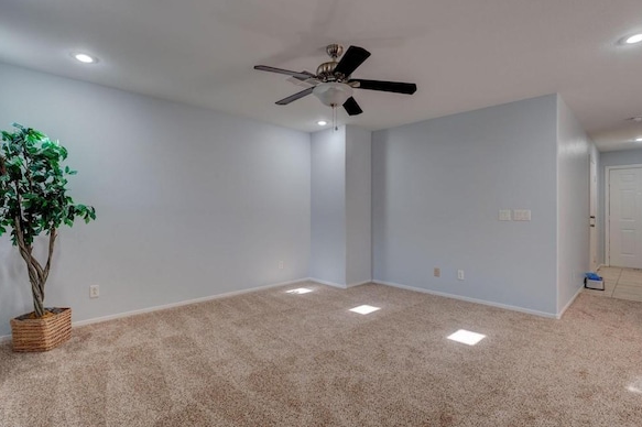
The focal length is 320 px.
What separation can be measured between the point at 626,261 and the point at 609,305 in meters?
3.58

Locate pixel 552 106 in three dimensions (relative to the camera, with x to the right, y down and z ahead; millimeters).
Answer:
(2488, -1153, 3423)

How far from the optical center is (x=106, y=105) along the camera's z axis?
135 inches

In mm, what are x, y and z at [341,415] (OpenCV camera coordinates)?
(122, 1159, 1859)

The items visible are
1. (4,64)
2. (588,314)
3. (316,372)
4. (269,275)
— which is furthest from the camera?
(269,275)

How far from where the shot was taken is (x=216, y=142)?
4.28 metres

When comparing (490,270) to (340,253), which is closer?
(490,270)

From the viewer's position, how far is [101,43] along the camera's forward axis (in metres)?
2.53

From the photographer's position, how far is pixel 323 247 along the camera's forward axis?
515 cm

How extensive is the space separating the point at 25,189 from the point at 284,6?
2.58 metres

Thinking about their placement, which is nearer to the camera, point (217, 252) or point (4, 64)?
point (4, 64)

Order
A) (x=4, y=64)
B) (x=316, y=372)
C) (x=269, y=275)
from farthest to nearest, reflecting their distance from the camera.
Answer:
(x=269, y=275), (x=4, y=64), (x=316, y=372)

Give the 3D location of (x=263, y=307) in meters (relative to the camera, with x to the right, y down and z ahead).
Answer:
(-0.68, 1.12, 3.89)

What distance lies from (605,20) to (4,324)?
17.2 ft

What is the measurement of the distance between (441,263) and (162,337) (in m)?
3.42

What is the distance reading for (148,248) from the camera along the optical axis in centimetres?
372

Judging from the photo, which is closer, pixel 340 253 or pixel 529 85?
pixel 529 85

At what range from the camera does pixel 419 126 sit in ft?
15.1

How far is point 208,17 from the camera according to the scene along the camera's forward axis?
215 cm

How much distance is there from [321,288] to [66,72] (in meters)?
3.79

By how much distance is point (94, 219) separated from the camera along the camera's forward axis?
3.23 m

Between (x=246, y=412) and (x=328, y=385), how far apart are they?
0.55 meters

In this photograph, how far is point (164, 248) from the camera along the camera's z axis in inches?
151
